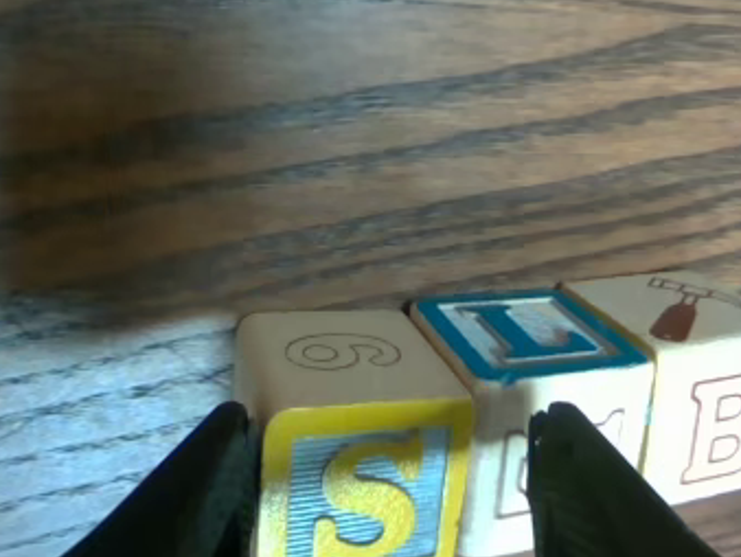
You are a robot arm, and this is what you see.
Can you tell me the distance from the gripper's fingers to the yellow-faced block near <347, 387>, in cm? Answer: 0.9 centimeters.
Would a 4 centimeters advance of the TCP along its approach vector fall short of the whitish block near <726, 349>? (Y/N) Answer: N.
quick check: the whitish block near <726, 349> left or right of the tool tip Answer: Right.
